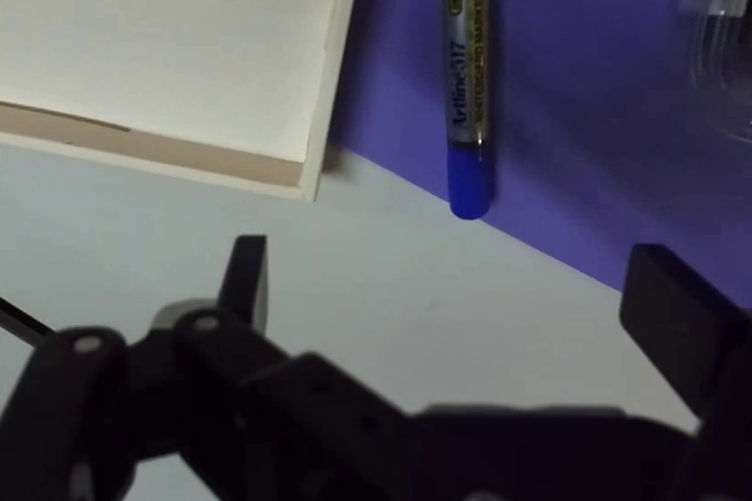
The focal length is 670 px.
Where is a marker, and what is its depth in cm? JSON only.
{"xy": [465, 57], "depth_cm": 25.5}
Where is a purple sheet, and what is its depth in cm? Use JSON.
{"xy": [576, 85], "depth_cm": 27.3}
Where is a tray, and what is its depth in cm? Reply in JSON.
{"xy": [122, 39], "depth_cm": 28.2}
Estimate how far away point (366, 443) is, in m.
0.08
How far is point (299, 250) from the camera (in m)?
0.33
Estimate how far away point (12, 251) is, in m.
0.35
